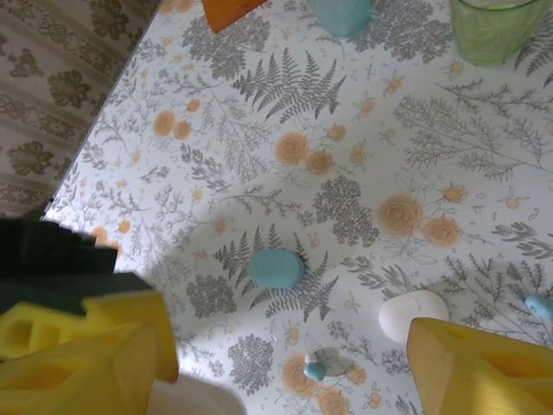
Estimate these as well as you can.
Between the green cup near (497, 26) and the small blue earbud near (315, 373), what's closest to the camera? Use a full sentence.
Checking the green cup near (497, 26) against the small blue earbud near (315, 373), the one with less depth is the green cup.

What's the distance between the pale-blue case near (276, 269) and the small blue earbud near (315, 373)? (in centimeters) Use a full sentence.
The Euclidean distance from the pale-blue case near (276, 269) to the small blue earbud near (315, 373) measures 11 cm.

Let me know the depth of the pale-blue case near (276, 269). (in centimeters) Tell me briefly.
The pale-blue case near (276, 269) sits 36 cm from the camera.

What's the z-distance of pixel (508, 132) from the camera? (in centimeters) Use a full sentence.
The estimated depth of pixel (508, 132) from the camera is 32 cm.

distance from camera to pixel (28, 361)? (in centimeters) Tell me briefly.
The camera's distance to pixel (28, 361) comes out to 7 cm.

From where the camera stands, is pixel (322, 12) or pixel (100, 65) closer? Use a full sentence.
Measured from the camera, the closer of pixel (322, 12) and pixel (100, 65) is pixel (322, 12).

